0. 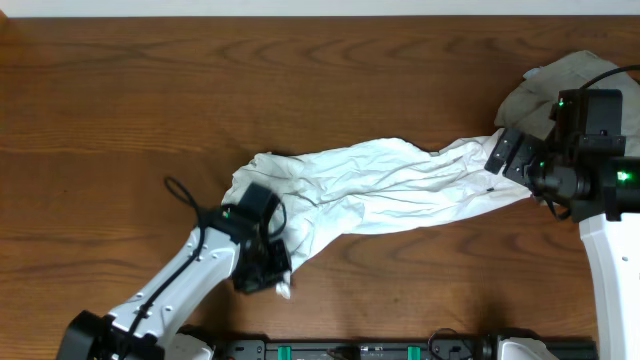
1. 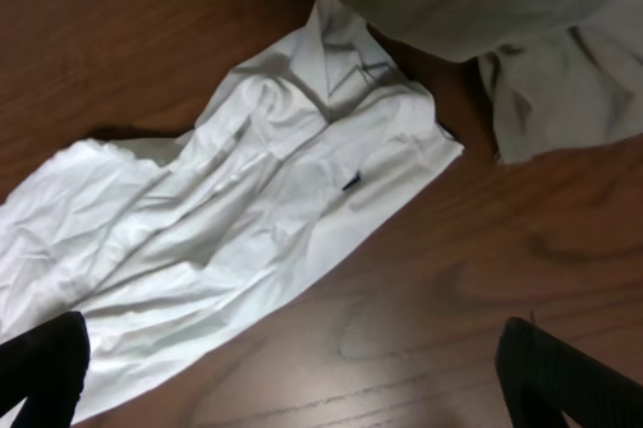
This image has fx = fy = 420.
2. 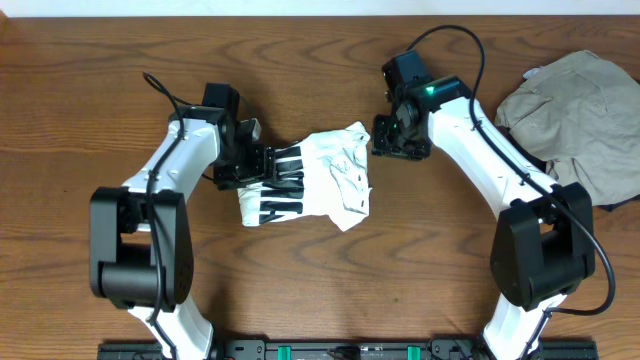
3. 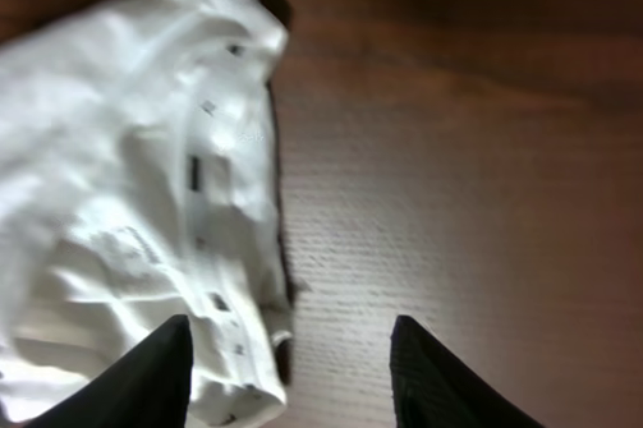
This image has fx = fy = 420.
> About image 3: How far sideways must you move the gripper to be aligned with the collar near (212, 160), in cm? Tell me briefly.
For the collar near (212, 160): 3.3cm to the left.
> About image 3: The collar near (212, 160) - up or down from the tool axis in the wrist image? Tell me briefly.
Up, in the camera frame.
